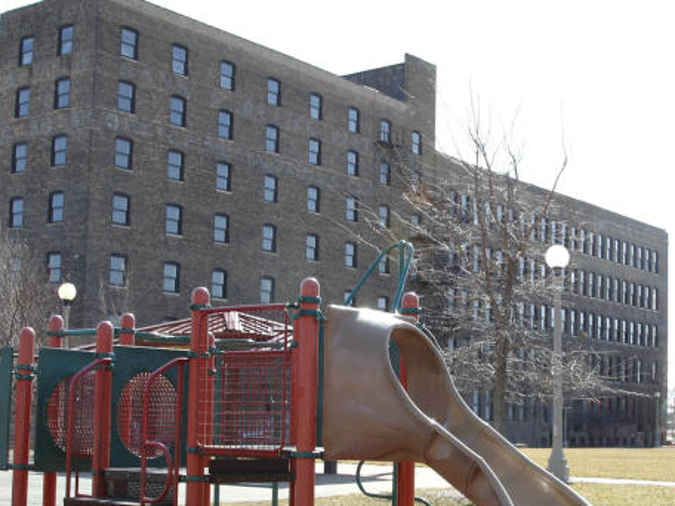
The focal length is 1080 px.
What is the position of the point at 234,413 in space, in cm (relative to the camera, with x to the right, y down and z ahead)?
(-98, 153, 1026)

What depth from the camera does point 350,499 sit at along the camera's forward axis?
20166mm

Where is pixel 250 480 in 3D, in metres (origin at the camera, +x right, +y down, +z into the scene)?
(-0.84, 2.22, 10.49)

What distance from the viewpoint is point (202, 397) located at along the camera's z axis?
10151mm

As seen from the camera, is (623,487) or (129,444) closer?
(129,444)

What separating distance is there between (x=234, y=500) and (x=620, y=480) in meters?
12.6

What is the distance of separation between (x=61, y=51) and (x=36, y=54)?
155 cm

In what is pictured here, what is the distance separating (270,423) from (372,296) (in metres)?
49.5

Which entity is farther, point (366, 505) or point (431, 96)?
point (431, 96)

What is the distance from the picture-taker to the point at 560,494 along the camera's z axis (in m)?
9.27

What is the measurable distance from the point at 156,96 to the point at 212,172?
453 cm

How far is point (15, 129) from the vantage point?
165ft

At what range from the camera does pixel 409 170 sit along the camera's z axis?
167ft

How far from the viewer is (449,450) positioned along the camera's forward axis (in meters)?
8.88

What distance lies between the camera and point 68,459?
11103mm

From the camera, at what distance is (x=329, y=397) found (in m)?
9.51

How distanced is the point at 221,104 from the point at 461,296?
2695 cm

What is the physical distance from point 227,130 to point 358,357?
146ft

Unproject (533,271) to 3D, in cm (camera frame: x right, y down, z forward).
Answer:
(637, 60, 3502)

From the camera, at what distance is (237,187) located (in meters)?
53.2

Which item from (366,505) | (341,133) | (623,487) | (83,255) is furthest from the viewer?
(341,133)

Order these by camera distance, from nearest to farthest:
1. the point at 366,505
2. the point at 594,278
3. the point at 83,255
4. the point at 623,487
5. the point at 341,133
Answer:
the point at 366,505, the point at 623,487, the point at 83,255, the point at 341,133, the point at 594,278

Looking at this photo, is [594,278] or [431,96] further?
[594,278]
